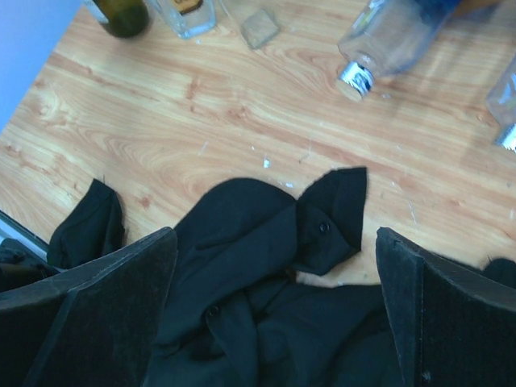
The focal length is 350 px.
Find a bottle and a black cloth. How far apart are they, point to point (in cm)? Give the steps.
Bottle: at (122, 16), depth ≈ 49.5 cm
Black cloth: at (258, 330), depth ≈ 31.1 cm
Gap in the image plane ≈ 43.3 cm
Depth gap = 49.5 - 31.1 = 18.4 cm
Total distance = √(gap in the image plane² + depth gap²) = √(43.3² + 18.4²) = 47.0 cm
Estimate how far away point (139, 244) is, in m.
0.12
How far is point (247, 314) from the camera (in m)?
0.32
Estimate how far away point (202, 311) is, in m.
0.31
